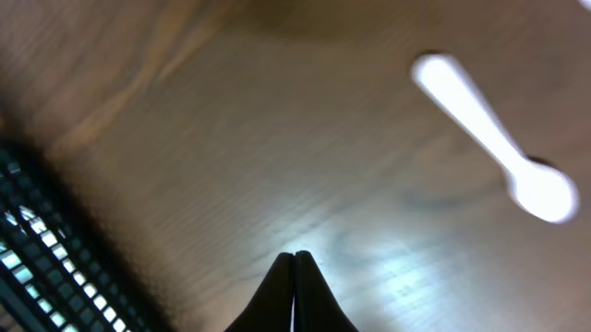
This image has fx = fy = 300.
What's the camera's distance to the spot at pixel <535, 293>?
The z-distance from the camera to the spot at pixel <535, 293> is 24.3 centimeters.
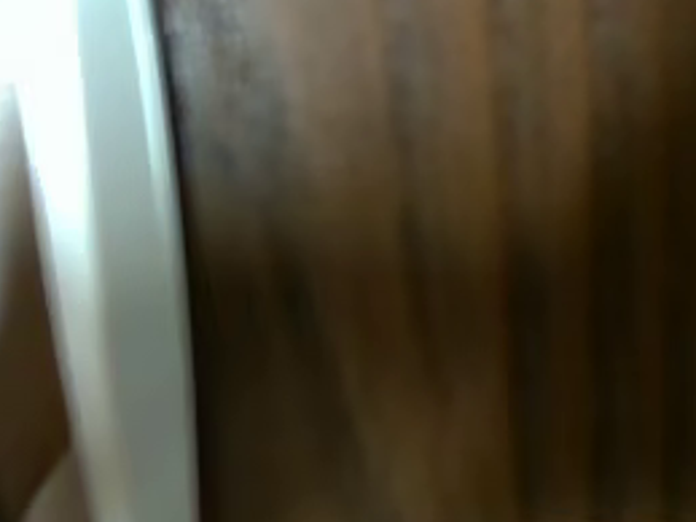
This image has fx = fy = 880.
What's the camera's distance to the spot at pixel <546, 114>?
The z-distance from the camera to the spot at pixel <546, 114> is 7.3 centimeters.
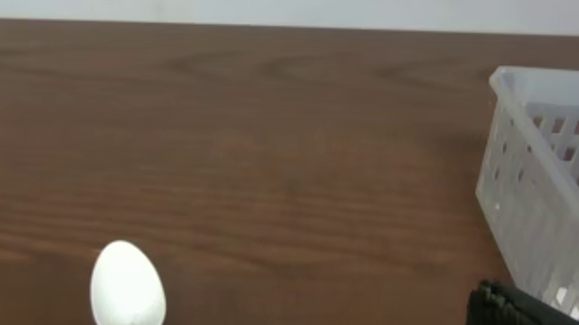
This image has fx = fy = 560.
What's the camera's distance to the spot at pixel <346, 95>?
The z-distance from the camera to the spot at pixel <346, 95> is 50.0 centimeters.
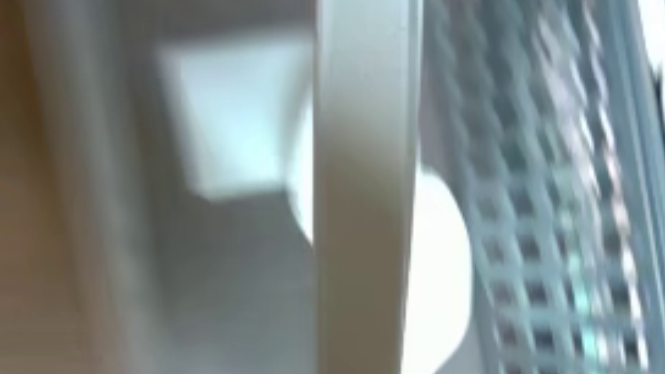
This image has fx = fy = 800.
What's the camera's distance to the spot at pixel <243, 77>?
The z-distance from the camera to the spot at pixel <243, 77> is 24.6 centimeters.
